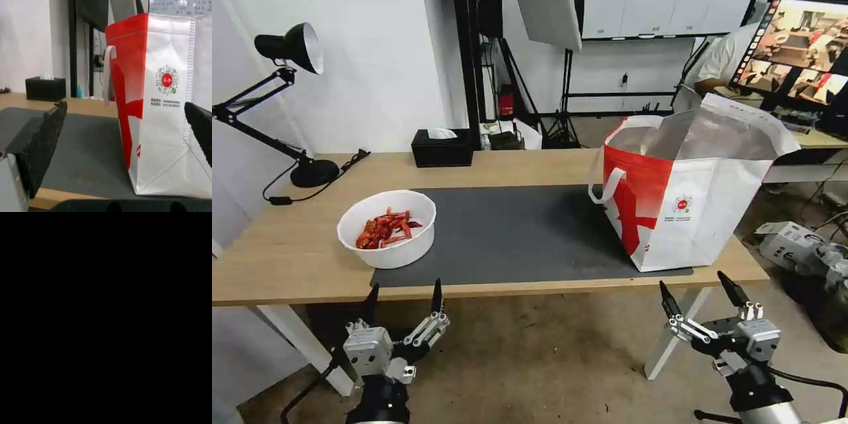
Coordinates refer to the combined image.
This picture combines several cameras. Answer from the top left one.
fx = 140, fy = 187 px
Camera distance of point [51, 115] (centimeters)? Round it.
11 cm
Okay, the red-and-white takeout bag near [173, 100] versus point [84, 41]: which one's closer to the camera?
the red-and-white takeout bag near [173, 100]
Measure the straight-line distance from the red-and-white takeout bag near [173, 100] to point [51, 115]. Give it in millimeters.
250 mm
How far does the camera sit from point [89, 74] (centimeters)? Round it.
164 cm
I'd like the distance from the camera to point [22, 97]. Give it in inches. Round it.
37 in
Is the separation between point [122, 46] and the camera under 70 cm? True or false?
true
